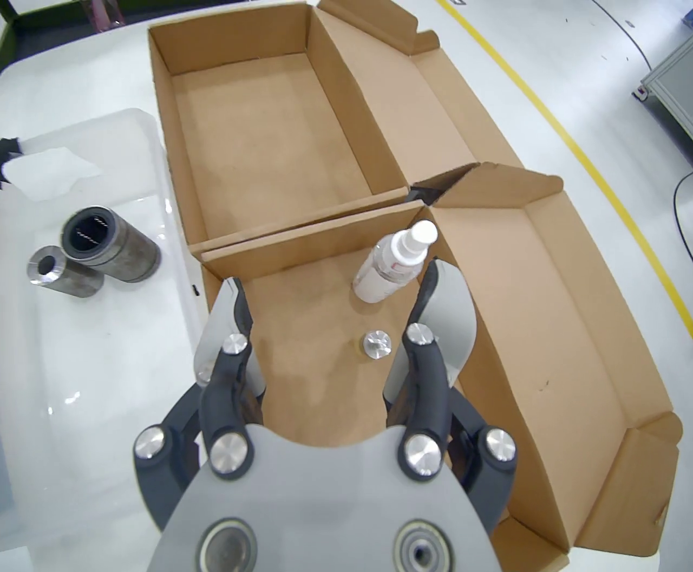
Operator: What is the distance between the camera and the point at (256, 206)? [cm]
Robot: ~30.3 centimetres
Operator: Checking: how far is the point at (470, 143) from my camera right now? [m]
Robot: ~0.396 metres
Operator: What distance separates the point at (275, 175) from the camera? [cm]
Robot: ~31.7 centimetres
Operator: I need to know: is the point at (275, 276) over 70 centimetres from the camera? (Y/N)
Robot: N
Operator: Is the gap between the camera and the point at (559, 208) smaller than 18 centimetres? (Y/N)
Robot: N
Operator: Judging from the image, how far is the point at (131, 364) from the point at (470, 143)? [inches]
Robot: ~20.8 inches
